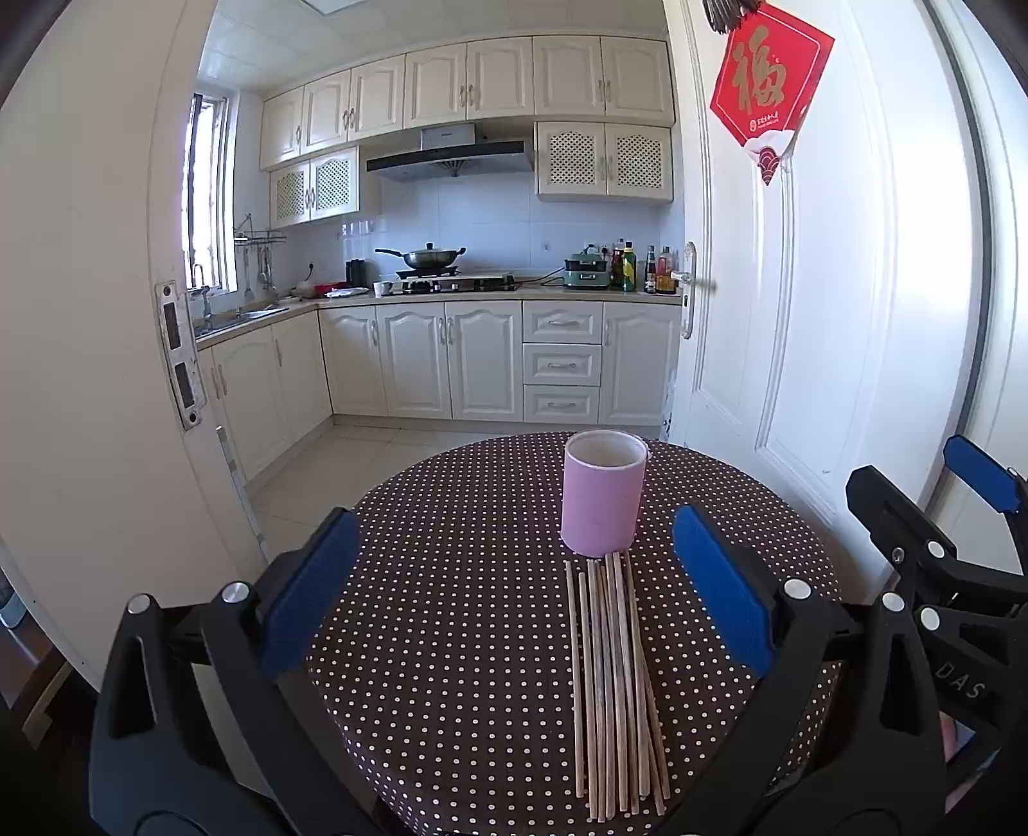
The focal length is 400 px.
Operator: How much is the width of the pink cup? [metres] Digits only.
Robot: 0.071
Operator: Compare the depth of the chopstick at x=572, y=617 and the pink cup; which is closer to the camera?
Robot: chopstick
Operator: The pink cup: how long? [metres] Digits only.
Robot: 0.124
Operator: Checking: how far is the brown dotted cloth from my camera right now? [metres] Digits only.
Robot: 0.248
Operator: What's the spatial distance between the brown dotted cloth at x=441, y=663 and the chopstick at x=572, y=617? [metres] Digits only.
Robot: 0.111
